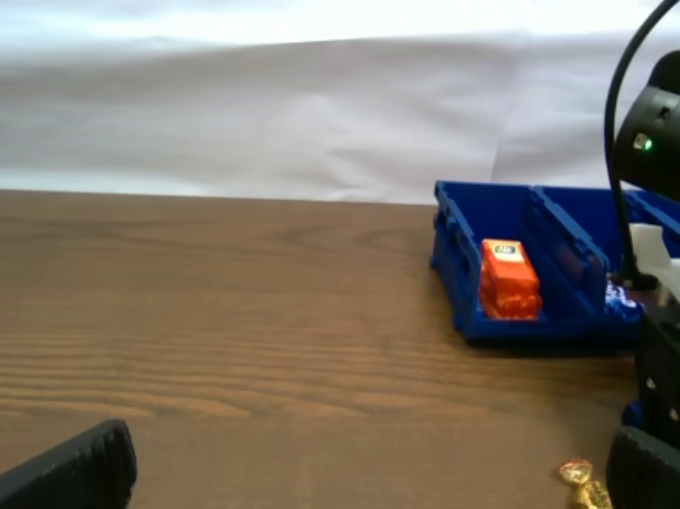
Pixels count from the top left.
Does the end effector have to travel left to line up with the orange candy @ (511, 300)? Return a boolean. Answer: False
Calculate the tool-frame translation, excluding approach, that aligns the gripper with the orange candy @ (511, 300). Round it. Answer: Right by 4 in, down by 5 in.
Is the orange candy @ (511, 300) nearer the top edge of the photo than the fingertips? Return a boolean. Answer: True.
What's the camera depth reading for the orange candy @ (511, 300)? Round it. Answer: 16 in.
